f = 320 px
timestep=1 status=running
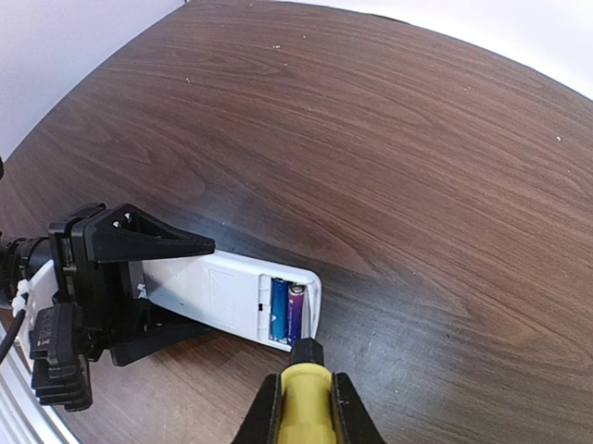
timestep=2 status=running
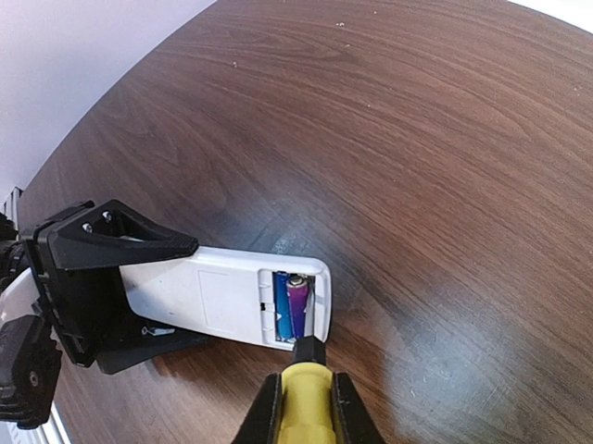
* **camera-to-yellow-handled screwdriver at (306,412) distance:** 68mm.
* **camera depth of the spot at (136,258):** 148mm.
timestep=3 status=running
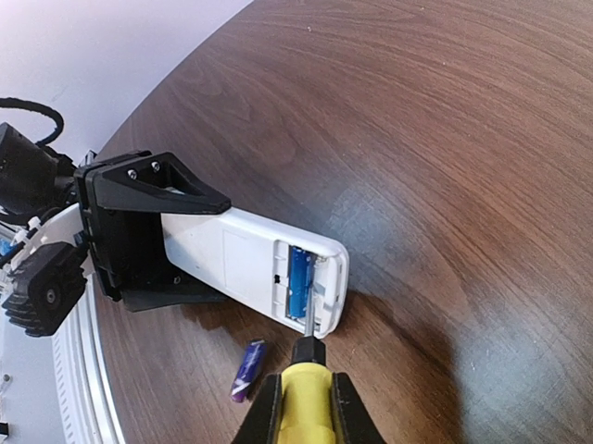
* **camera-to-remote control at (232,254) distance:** 167mm.
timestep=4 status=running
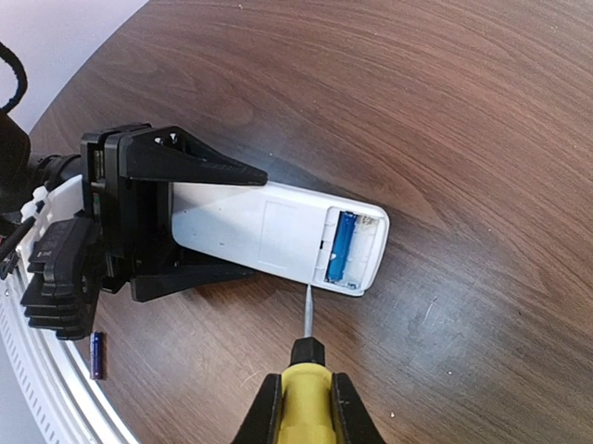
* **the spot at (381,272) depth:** 190mm.
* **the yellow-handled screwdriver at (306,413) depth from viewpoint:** 68mm.
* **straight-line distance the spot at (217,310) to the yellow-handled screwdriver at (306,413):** 153mm.
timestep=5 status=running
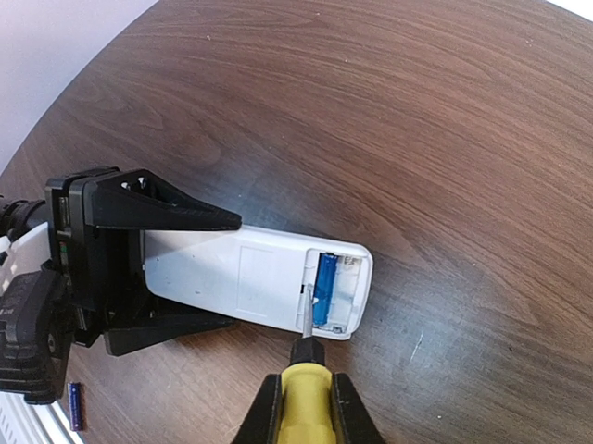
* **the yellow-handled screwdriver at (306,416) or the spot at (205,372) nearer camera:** The yellow-handled screwdriver at (306,416).
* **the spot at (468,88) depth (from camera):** 227mm.
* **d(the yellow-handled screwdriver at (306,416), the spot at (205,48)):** 391mm.
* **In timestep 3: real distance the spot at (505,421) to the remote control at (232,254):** 165mm.
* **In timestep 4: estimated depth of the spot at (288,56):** 278mm.
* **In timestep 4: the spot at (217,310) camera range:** 208mm.
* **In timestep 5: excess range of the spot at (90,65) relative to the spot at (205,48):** 94mm.
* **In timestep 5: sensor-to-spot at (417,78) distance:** 242mm.
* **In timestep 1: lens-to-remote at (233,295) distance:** 187mm.
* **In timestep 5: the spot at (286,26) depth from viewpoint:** 316mm.
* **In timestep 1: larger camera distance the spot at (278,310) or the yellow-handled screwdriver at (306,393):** The spot at (278,310).
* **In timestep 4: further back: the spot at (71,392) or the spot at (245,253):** The spot at (71,392).
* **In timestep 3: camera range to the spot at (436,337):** 140mm.
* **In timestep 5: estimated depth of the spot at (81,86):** 400mm.
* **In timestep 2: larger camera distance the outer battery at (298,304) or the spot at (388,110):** The spot at (388,110).
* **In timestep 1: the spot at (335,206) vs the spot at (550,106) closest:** The spot at (335,206).
